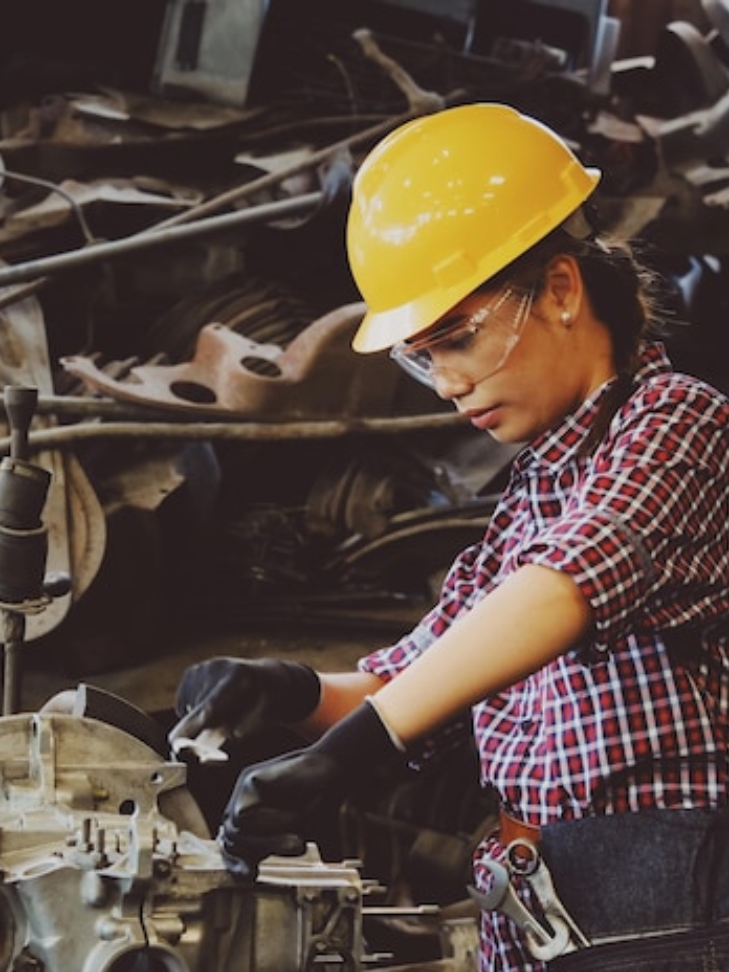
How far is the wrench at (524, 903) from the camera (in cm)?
194.0
